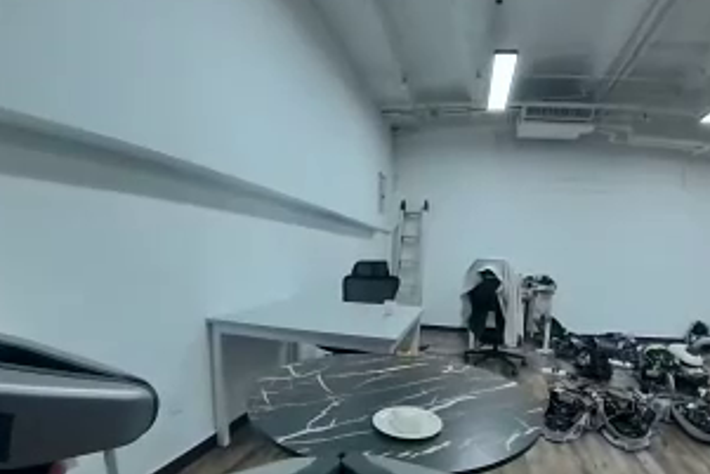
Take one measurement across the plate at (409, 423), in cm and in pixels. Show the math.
Physical size ≈ 15.3 cm
Edge pixels: (373, 424), (442, 424)
Apparent size = 442 − 373 = 69 px
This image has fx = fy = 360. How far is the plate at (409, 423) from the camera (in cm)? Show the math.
Depth = focal length × physical size / apparent size = 360 × 15.3 / 69 = 79.8 cm
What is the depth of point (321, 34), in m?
2.612
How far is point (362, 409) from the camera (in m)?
0.844
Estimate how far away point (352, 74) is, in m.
3.353
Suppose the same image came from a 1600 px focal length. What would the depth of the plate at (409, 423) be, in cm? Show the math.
Depth = focal length × physical size / apparent size = 1600 × 15.3 / 69 = 354.8 cm
